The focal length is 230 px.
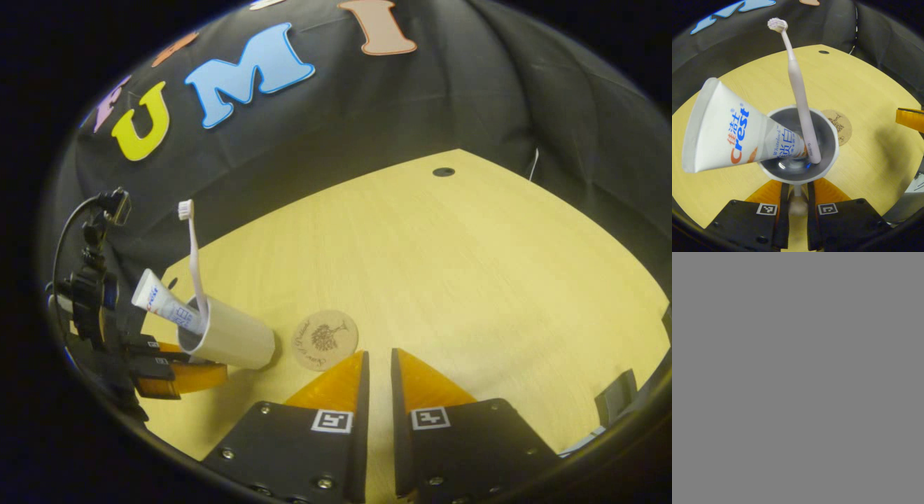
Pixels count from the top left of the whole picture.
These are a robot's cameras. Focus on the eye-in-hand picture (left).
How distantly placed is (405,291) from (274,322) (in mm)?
182

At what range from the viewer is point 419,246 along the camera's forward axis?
0.314m

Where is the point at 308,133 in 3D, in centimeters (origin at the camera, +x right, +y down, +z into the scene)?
(-8.1, -34.5, 51.9)

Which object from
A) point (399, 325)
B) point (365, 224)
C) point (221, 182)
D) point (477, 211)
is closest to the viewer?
point (399, 325)

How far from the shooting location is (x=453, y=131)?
1.649 ft

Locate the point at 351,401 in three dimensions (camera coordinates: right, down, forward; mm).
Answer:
(4, 74, 81)

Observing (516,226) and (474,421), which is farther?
(516,226)

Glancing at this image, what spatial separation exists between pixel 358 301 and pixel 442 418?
221 millimetres

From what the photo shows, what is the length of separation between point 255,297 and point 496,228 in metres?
0.400

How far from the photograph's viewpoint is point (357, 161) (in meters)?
0.580

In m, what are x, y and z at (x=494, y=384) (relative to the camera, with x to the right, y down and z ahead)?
(0.135, 0.131, 0.134)

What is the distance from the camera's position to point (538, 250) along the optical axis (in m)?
0.217

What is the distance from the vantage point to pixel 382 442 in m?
0.130

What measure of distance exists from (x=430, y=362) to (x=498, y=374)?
0.230 feet

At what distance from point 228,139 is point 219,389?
0.646 meters

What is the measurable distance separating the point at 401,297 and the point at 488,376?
14.1 centimetres

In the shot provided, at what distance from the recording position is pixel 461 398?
2.79 inches

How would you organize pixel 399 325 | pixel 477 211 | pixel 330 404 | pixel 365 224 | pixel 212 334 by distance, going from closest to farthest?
pixel 330 404 → pixel 212 334 → pixel 399 325 → pixel 477 211 → pixel 365 224

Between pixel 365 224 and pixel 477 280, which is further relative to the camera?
pixel 365 224

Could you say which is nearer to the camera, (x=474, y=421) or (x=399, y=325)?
(x=474, y=421)

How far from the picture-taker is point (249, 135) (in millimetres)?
515

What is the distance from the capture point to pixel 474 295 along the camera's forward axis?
217mm

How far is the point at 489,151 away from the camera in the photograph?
51.3cm
